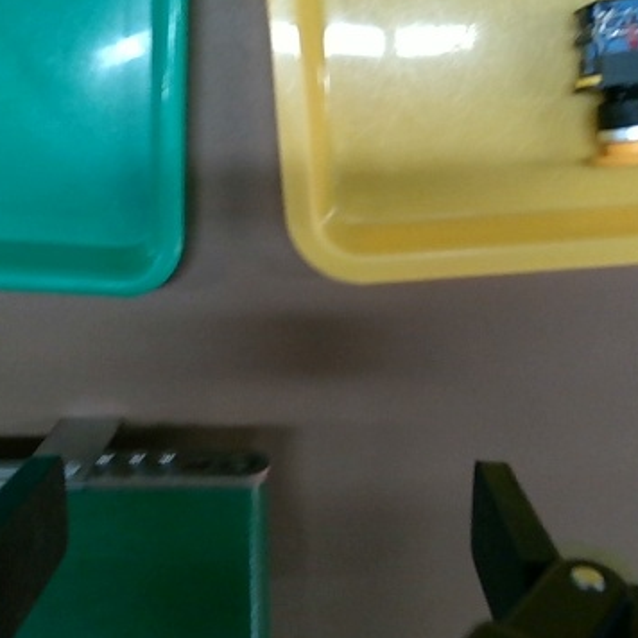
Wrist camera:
Of the two sideways gaps around the yellow tray seen at 461,153, is the gap to the left border the smaller one?
A) no
B) yes
Answer:
A
Sorting detections by x ascending, would the yellow tray seen at 461,153 come before or after an object sitting exactly at the image centre?
A) after
B) before
Answer:
A
